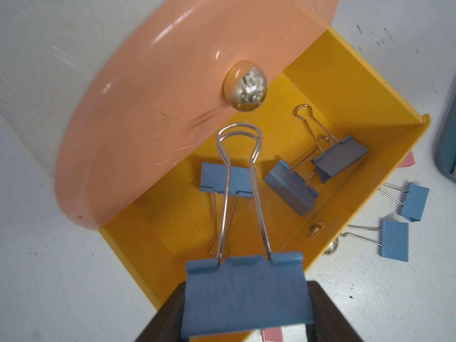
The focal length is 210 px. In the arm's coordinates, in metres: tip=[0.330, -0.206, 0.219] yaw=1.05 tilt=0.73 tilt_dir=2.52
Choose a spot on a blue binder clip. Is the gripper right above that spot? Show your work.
Blue binder clip: at (245, 294)
Spot straight below the gripper: (238, 287)
Offset right in the picture ≈ 0.002 m
Offset up in the picture ≈ -0.001 m
Picture right, in the arm's axes = (cos(yaw), sin(yaw)) = (cos(1.05), sin(1.05)) = (0.498, 0.867)
Picture up, in the arm's axes = (-sin(yaw), cos(yaw)) = (-0.867, 0.498)
Move = offset right × picture right + offset up × picture up = 0.002 × (0.498, 0.867) + (-0.001) × (-0.867, 0.498) = (0.002, 0.001) m
Goal = tip + move = (0.330, -0.206) + (0.002, 0.001) = (0.332, -0.205) m
Distance to move = √(0.002² + 0.001²) = 0.002 m
Lined up (within 0.02 m)? 0.002 < 0.02, so yes
